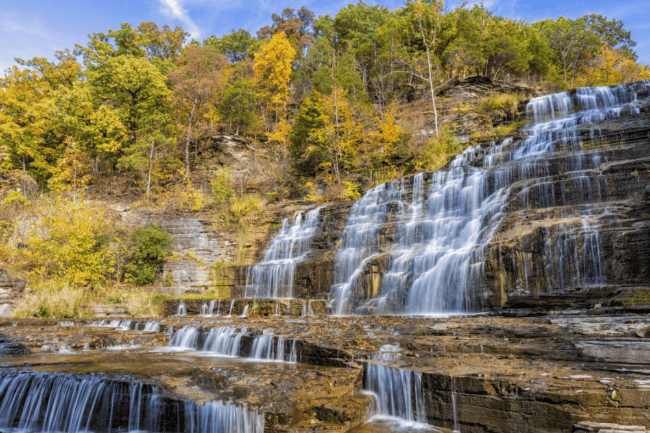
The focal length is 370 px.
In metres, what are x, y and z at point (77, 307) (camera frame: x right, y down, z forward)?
(-8.79, 3.24, 13.17)

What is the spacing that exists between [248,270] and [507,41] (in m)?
25.7

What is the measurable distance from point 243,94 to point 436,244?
2155 centimetres

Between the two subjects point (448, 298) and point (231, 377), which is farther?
point (448, 298)

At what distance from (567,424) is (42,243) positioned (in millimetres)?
18126

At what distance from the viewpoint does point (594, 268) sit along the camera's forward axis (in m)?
7.99

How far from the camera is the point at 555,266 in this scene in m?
8.32

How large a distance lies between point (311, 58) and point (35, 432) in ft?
95.8

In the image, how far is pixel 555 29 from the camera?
30.0 meters

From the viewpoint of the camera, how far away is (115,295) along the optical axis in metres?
15.0

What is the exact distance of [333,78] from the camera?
72.3 feet

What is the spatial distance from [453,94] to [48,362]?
86.7ft

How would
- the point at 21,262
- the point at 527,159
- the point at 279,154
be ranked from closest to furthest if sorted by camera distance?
the point at 527,159 < the point at 21,262 < the point at 279,154

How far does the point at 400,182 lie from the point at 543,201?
20.8 feet

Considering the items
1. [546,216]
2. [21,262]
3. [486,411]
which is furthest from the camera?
[21,262]

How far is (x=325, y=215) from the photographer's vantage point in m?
16.6

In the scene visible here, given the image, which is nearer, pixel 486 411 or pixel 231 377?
pixel 486 411

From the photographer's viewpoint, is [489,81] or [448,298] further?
[489,81]

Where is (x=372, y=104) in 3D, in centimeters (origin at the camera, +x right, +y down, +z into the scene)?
(341, -811, 2692)

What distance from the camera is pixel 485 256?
30.0 feet

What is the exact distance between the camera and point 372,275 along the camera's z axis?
1177cm

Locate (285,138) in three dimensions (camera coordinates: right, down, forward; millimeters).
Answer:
(-2860, -5694, 27047)

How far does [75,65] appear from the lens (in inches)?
1233
